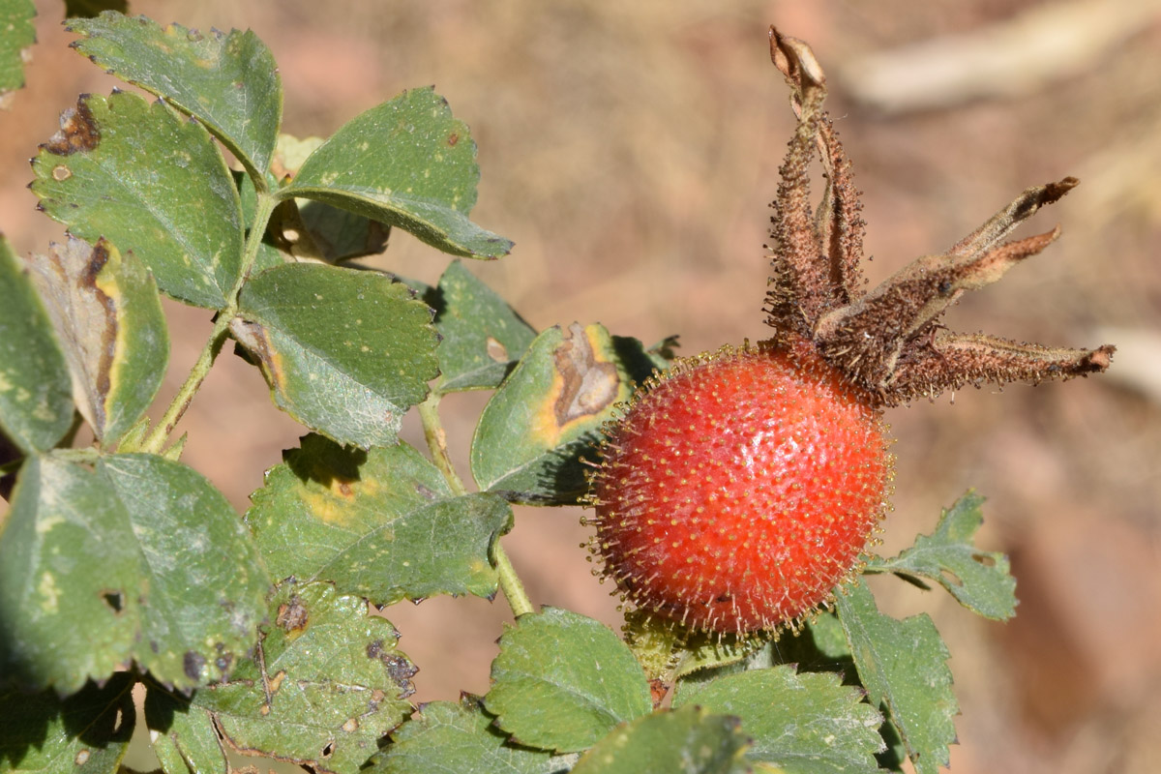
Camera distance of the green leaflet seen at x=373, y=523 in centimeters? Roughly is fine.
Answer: 10 cm
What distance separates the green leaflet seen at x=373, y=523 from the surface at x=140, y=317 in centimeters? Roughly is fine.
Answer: 2 cm
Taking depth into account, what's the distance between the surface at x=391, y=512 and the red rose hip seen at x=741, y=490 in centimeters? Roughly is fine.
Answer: 2 cm
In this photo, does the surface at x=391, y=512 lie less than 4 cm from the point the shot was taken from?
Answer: no
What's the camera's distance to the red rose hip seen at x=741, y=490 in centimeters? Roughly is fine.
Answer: 9 cm
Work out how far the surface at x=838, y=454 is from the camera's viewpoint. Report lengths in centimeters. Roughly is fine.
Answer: 9 cm
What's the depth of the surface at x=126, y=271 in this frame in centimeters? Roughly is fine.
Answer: 8 cm
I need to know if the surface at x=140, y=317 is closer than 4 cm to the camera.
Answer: no
